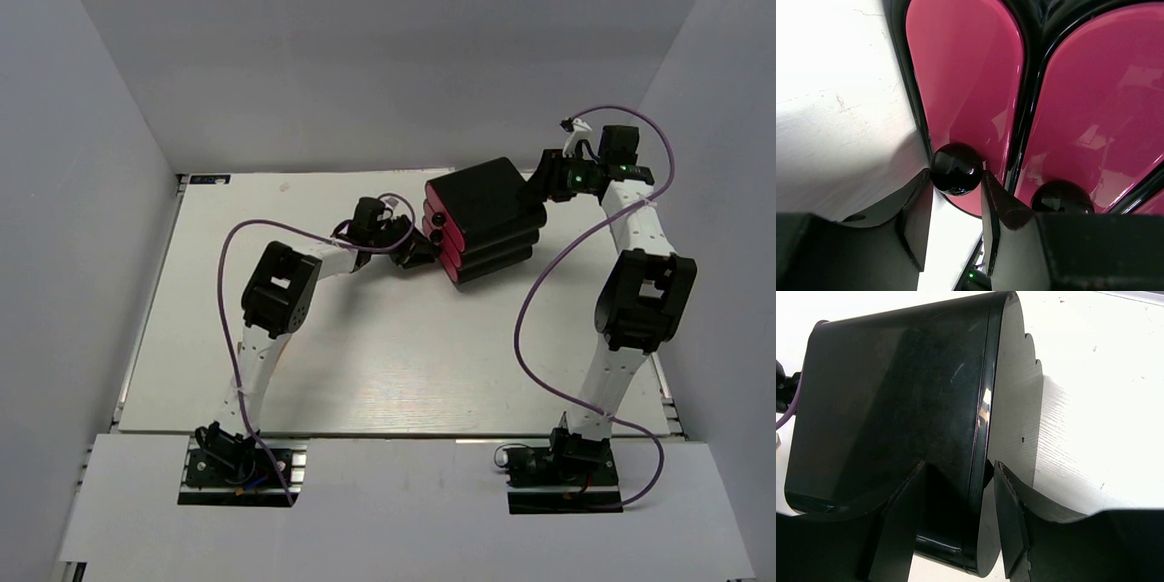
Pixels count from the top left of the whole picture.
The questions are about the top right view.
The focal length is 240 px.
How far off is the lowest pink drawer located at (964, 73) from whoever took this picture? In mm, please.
98 millimetres
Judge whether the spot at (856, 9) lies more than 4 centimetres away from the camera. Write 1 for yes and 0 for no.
1
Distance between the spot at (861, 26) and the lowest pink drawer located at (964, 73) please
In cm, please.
4.2 centimetres
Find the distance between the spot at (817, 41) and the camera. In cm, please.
7.4 centimetres
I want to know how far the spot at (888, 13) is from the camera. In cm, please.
9.6 centimetres
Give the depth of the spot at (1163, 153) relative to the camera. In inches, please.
3.4 inches
